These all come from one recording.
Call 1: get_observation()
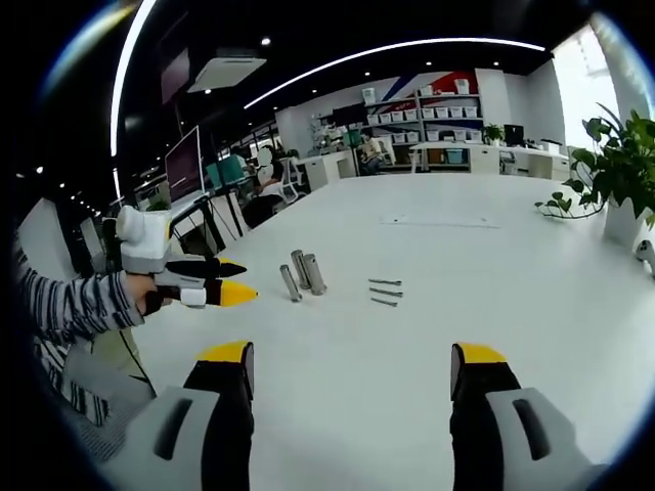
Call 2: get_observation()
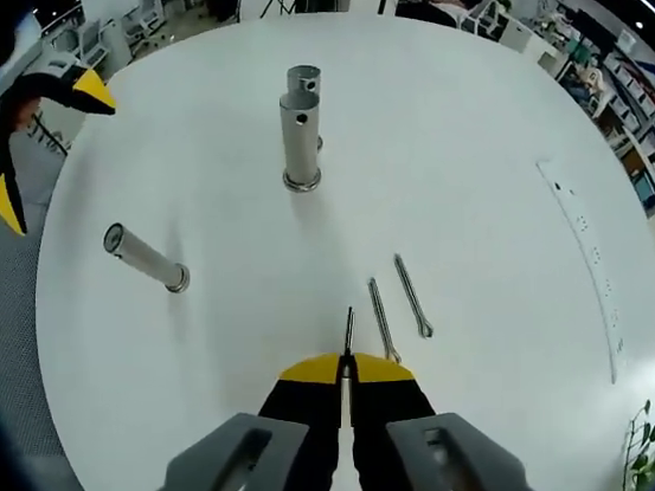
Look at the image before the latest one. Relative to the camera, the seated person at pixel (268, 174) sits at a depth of 244 centimeters.
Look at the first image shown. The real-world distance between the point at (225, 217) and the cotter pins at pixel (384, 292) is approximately 218 centimeters.
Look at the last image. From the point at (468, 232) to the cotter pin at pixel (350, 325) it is 11 centimeters.
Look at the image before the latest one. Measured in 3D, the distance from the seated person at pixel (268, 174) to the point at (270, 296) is 244 centimeters.
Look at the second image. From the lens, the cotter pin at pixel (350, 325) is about 13 centimeters away.
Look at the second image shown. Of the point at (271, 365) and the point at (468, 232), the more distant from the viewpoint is the point at (468, 232).
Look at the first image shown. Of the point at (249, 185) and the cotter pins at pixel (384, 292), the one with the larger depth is the point at (249, 185).
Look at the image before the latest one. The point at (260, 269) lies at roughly 44 centimeters from the camera.
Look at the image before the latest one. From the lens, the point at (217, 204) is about 195 centimeters away.
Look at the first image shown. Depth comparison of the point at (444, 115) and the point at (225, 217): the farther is the point at (444, 115).
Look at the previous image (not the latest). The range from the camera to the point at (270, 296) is 35 centimeters.
